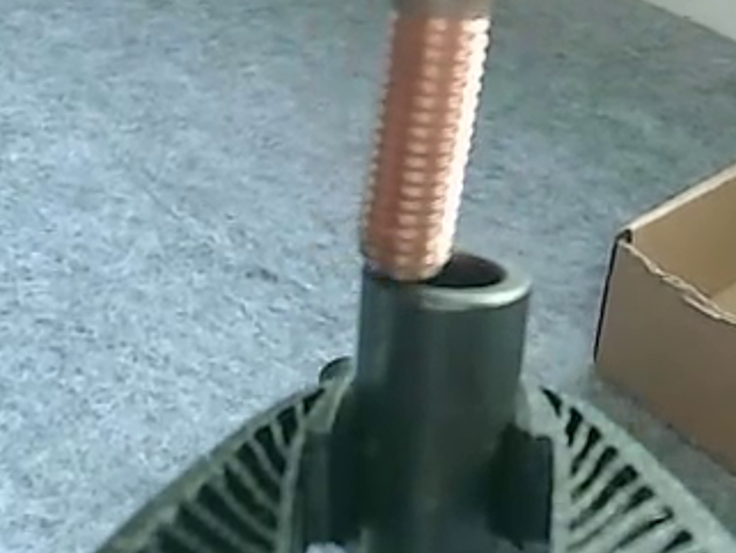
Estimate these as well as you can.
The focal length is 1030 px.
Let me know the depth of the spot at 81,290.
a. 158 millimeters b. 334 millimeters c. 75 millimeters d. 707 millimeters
b.
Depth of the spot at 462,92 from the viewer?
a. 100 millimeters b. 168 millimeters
a.
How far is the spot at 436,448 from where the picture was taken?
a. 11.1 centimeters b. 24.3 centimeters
a.
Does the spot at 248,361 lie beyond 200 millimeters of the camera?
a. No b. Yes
b.
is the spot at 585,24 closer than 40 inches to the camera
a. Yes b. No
a.
